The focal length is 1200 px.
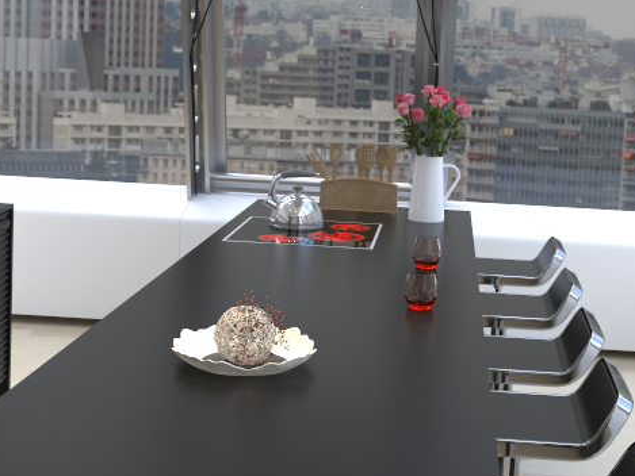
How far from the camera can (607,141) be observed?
6592 millimetres

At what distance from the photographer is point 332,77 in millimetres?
6635

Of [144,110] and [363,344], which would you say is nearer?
[363,344]

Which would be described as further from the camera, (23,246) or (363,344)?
(23,246)

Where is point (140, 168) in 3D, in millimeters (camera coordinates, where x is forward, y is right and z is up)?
(7013, -1016, 405)

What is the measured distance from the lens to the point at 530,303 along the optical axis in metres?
4.16

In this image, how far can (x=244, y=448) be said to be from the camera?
226 cm

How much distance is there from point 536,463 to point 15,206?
331 cm

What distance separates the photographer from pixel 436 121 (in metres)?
5.15

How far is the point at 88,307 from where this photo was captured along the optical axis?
666 centimetres

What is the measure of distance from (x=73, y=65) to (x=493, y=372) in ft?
13.7

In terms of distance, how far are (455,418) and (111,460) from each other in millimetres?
707

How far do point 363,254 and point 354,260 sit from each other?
0.12 m

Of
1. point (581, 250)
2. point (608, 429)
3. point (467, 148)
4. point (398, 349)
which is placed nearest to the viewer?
point (608, 429)

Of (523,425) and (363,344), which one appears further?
(363,344)

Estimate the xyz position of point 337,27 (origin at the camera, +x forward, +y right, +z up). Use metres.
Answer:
(6.51, 0.11, 1.15)

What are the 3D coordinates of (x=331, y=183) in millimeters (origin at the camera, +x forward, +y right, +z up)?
(5478, 63, 251)

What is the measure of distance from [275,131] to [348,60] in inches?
23.7

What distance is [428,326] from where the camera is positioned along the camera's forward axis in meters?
3.27

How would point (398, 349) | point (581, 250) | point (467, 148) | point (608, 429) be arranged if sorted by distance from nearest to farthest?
point (608, 429) → point (398, 349) → point (581, 250) → point (467, 148)

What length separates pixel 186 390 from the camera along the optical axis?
2612 millimetres

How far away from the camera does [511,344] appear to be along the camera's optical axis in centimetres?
358

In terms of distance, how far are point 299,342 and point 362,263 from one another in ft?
4.17
